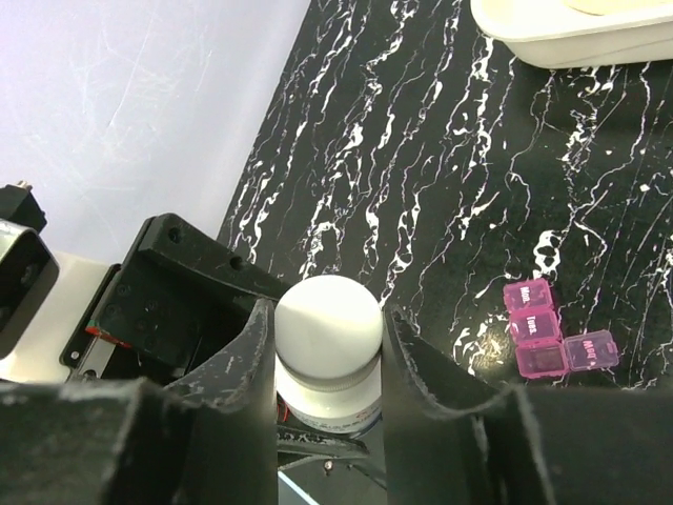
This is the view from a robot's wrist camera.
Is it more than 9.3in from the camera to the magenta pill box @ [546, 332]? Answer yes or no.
yes
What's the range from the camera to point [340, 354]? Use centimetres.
~13.7cm
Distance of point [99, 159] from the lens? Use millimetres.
~610mm
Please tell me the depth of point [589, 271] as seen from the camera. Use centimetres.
~37.2cm
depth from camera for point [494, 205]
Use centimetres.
~44.4cm
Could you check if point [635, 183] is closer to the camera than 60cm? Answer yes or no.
yes
